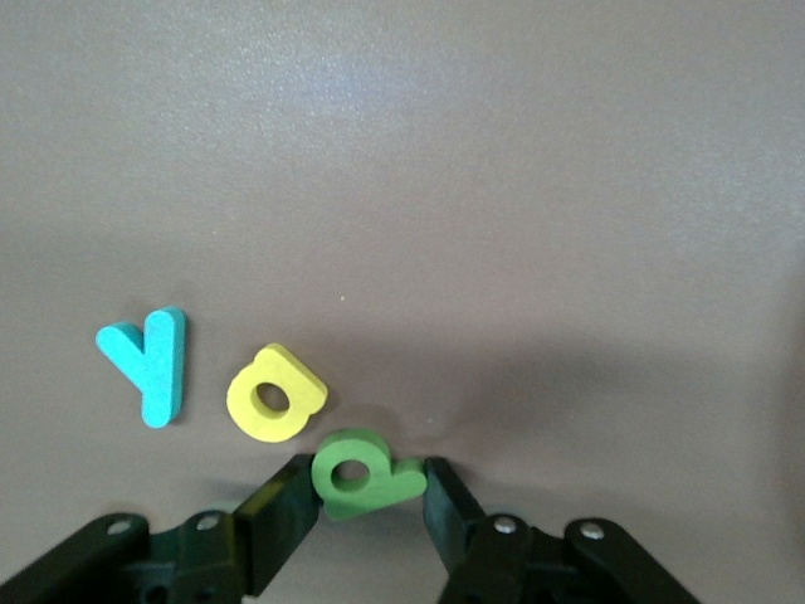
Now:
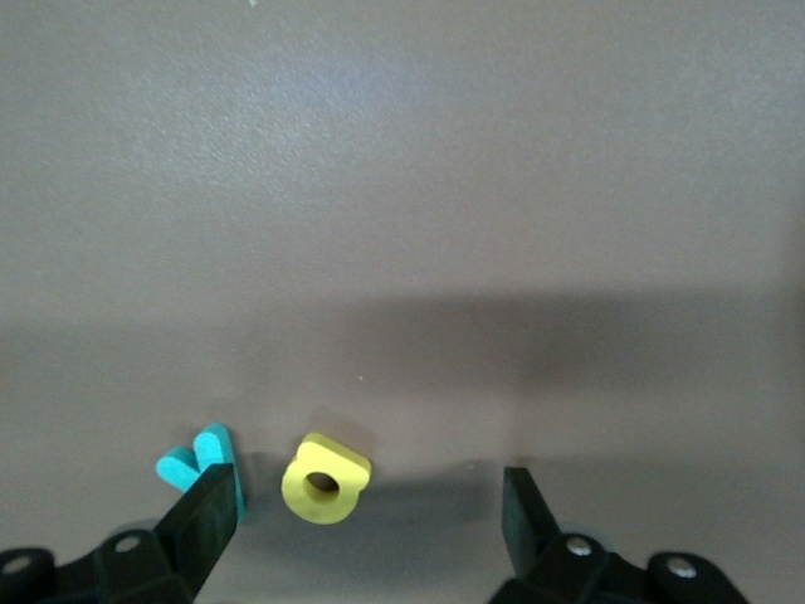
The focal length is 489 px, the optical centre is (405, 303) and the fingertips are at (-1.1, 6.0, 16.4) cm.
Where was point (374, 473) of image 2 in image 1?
[329, 402]
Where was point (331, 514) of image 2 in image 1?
[273, 431]
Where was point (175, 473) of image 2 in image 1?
[117, 349]
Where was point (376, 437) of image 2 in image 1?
[340, 366]
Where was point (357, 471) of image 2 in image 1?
[313, 392]
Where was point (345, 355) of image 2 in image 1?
[331, 273]
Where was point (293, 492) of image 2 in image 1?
[239, 399]
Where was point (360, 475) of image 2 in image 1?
[315, 397]
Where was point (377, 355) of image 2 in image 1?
[366, 279]
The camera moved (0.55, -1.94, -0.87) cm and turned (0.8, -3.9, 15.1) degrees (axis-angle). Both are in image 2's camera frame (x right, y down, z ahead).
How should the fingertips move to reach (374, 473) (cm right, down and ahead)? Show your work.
Same point in image 1: (329, 402)
Lens distortion: small
Corrected for the turn = (329, 402) rotated by (-0.8, 3.9, -15.1) degrees = (391, 420)
Parallax in y = 420 − 473 = -53 px
Pixels from centre = 420 − 303 = 117 px
Depth = (focal length × move down − pixels from centre × move ahead) / parallax = (489 × (-1.94) − 117 × (-0.87)) / (-53) = (-948.66 − (-101.79)) / (-53) = -846.87 / (-53) = 16.0 cm
Right of the camera = (x − centre x) × depth / focal length = (374 − 405) × 16.0 / 489 = -1.0 cm
Down from the camera = (y − centre y) × depth / focal length = (473 − 303) × 16.0 / 489 = 5.6 cm
From the fingertips = (right, down, depth) − fingertips = (-1.0, 5.6, 16.0) − (-1.1, 6.0, 16.4) = (0.1, -0.4, -0.4) cm
Is that point where the fingertips would close? yes
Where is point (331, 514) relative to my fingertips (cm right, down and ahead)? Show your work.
Same point in image 1: (273, 431)
Lens distortion: small
Corrected for the turn = (273, 431) rotated by (-0.8, 3.9, -15.1) degrees = (345, 462)
Parallax in y = 462 − 514 = -52 px
Pixels from centre = 462 − 303 = 159 px
Depth = (focal length × move down − pixels from centre × move ahead) / parallax = (489 × (-1.94) − 159 × (-0.87)) / (-52) = (-948.66 − (-138.33)) / (-52) = -810.33 / (-52) = 15.6 cm
Right of the camera = (x − centre x) × depth / focal length = (331 − 405) × 15.6 / 489 = -2.4 cm
Down from the camera = (y − centre y) × depth / focal length = (514 − 303) × 15.6 / 489 = 6.7 cm
From the fingertips = (right, down, depth) − fingertips = (-2.4, 6.7, 15.6) − (-1.1, 6.0, 16.4) = (-1.3, 0.7, -0.8) cm
Is that point where the fingertips would close? yes
